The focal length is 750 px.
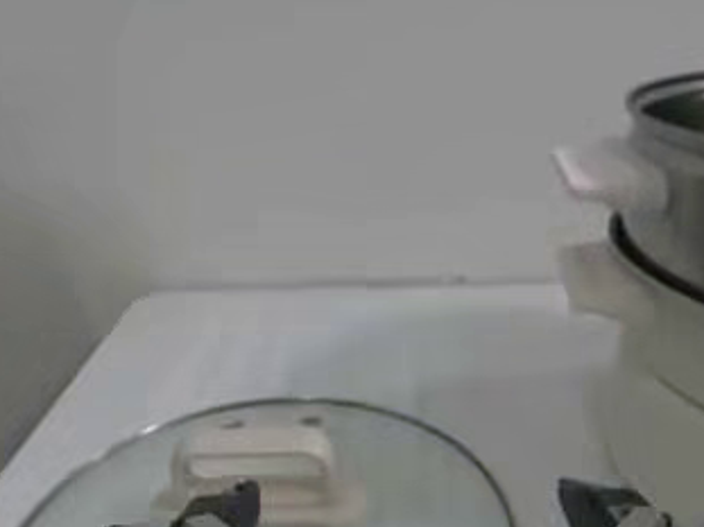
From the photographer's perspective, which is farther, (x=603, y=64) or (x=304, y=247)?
(x=304, y=247)

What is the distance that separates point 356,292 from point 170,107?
239 millimetres

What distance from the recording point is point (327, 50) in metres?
0.66

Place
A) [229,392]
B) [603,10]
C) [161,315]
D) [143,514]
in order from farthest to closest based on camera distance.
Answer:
[161,315] → [603,10] → [229,392] → [143,514]

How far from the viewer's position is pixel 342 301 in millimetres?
703

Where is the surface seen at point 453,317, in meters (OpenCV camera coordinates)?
(0.091, 0.049, 0.661)

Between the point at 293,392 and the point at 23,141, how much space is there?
362 millimetres

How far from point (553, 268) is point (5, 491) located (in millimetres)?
507

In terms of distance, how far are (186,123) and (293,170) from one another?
104mm

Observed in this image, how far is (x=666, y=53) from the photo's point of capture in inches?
25.45

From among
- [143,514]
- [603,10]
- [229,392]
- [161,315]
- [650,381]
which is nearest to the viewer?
[650,381]

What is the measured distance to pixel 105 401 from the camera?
0.56 metres

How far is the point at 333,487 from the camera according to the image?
0.39 meters

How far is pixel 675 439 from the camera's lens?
0.36 m

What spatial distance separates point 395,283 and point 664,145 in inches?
16.21

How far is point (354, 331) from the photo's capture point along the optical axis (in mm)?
647

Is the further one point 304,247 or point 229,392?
point 304,247

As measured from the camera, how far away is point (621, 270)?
0.38 metres

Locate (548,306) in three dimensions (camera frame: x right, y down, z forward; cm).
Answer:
(17.9, 4.0, 67.0)

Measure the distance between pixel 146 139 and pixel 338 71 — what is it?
0.19 metres

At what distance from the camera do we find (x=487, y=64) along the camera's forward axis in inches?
25.93

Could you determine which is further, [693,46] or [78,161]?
[78,161]

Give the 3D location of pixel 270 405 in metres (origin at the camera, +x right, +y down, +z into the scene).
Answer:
(-0.058, 0.103, 0.533)
